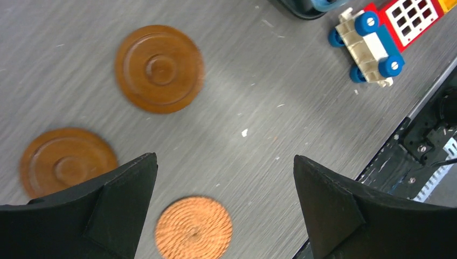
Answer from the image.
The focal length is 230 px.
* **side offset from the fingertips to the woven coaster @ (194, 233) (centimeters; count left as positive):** +4.6
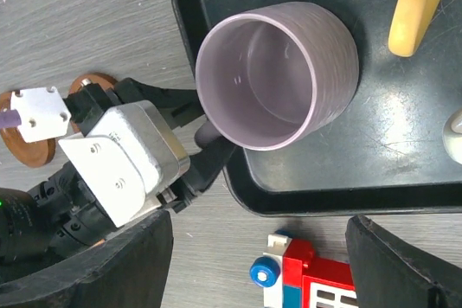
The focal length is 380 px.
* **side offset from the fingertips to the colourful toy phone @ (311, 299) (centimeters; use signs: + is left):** -4.5
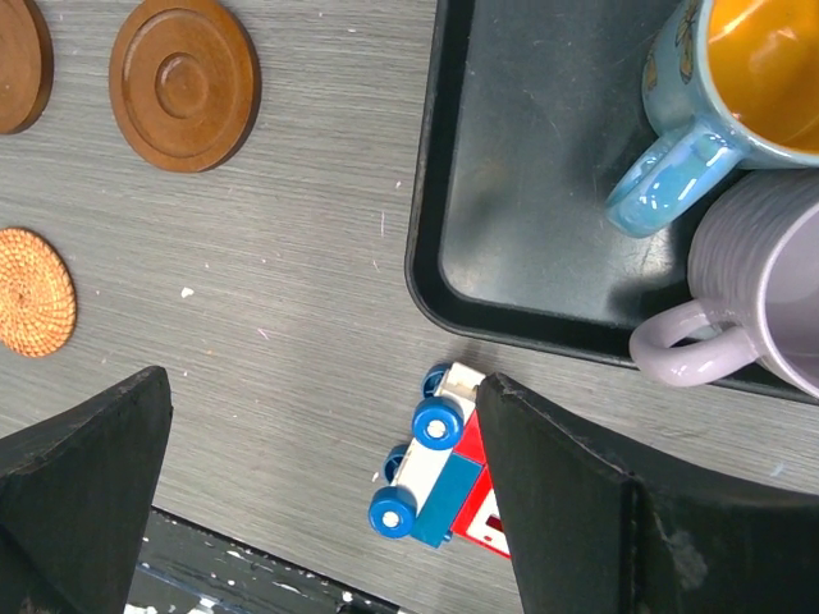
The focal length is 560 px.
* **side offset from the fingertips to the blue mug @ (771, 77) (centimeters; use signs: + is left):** -20.6
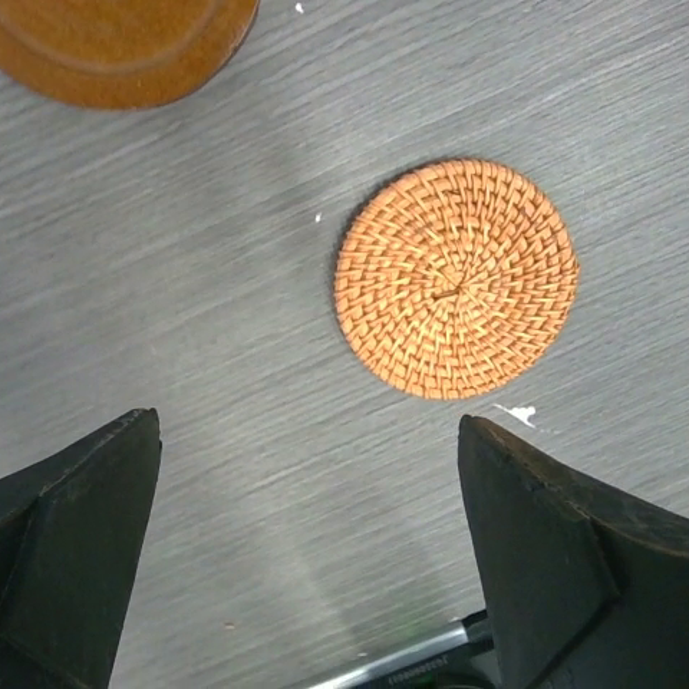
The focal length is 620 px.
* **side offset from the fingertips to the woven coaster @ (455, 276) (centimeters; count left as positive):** -5.8
